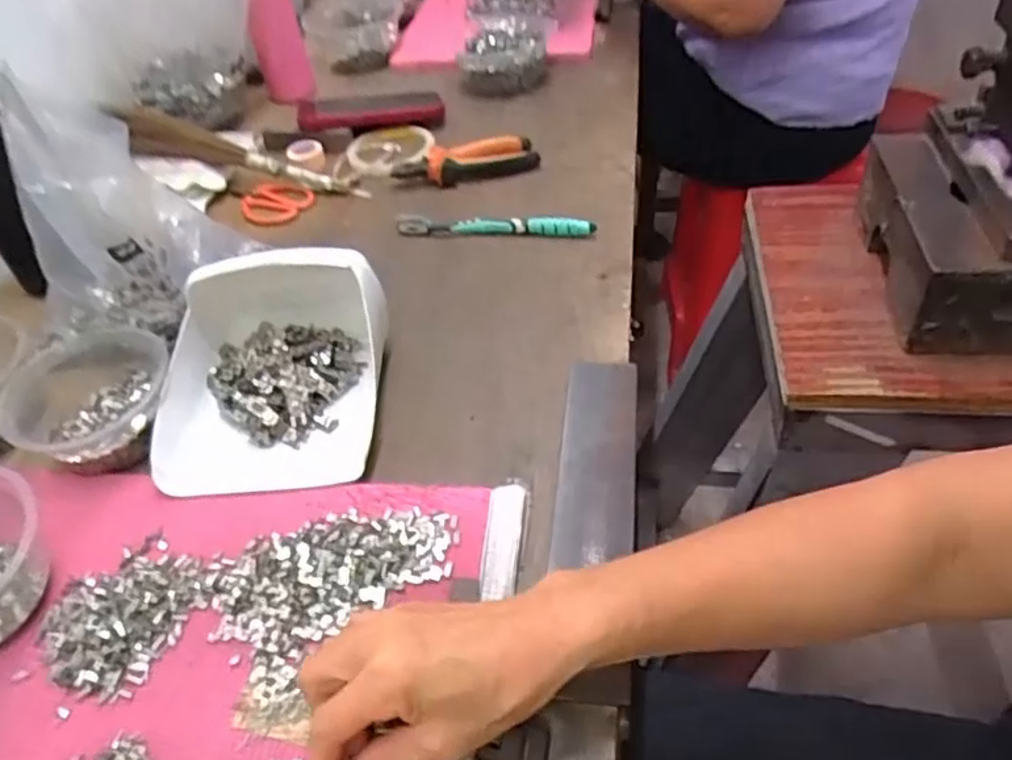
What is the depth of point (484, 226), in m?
0.69
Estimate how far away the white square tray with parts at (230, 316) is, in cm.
52.6
